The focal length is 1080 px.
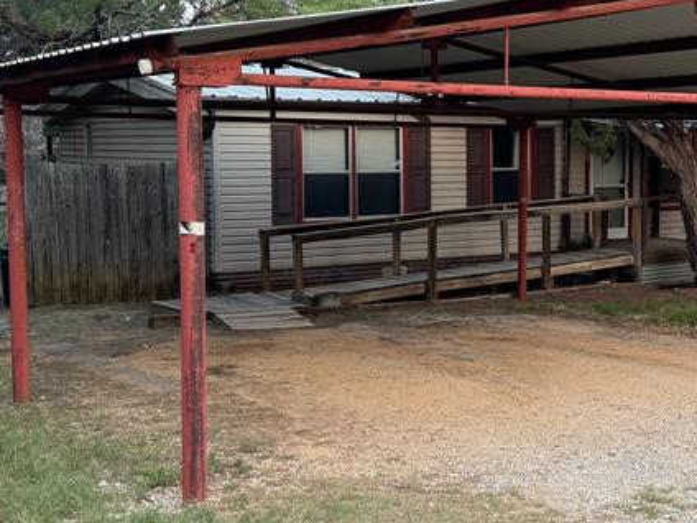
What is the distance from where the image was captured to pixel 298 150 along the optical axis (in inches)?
527

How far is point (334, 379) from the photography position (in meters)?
8.82

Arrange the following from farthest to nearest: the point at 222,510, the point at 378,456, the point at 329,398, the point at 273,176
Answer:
the point at 273,176 → the point at 329,398 → the point at 378,456 → the point at 222,510

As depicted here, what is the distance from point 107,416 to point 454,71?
4.97m

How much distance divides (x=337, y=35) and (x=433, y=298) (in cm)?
758

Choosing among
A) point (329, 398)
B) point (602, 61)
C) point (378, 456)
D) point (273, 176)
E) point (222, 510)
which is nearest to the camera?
point (222, 510)

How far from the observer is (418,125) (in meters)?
13.2

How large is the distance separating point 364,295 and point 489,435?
19.6 feet

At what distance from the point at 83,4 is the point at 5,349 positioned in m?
3.44

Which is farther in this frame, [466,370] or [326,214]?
[326,214]

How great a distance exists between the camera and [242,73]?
5739mm

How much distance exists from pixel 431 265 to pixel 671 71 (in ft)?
13.1

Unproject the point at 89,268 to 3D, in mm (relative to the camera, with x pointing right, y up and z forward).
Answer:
(-2983, -77, 13491)

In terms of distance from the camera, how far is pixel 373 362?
947 cm

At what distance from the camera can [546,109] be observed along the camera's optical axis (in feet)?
40.5

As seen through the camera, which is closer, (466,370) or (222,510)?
(222,510)

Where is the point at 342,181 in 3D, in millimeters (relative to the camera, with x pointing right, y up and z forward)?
(-45, 1009, 13820)

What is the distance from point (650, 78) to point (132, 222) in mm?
6452

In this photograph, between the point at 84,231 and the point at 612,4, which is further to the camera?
the point at 84,231

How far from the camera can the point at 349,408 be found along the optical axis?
25.6 feet

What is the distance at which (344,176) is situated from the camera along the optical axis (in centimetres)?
1382

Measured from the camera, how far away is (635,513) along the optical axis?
528 cm

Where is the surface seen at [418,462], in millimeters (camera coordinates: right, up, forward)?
(418, -1178, 6381)
